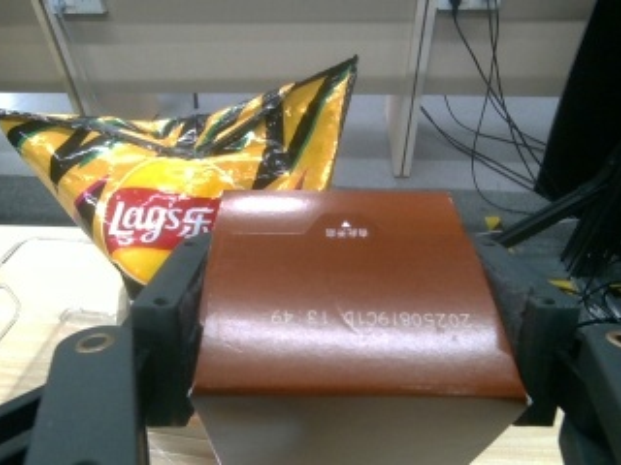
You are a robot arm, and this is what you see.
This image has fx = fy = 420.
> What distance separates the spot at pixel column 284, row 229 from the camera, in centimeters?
Around 8.8 cm.
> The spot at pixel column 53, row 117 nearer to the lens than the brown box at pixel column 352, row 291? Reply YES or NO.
NO.
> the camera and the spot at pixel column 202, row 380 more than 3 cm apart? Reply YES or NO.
YES.
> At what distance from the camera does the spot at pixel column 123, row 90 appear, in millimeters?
Around 1467 mm.
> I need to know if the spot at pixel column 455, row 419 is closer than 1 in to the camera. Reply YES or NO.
NO.
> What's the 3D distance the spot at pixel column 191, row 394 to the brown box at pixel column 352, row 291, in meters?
Around 0.032 m.
